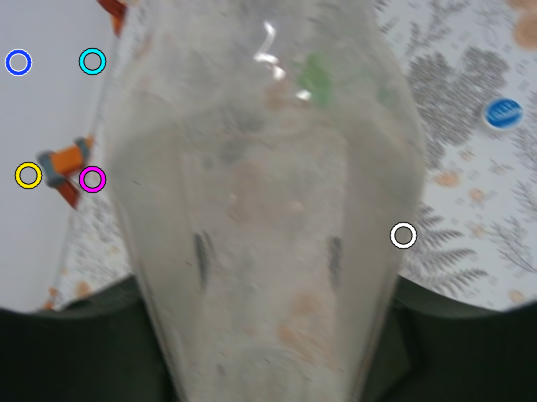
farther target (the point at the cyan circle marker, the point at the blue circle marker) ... the point at the cyan circle marker
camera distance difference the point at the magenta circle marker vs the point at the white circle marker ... 10in
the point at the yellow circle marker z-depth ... 21in
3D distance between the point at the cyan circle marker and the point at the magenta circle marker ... 8in
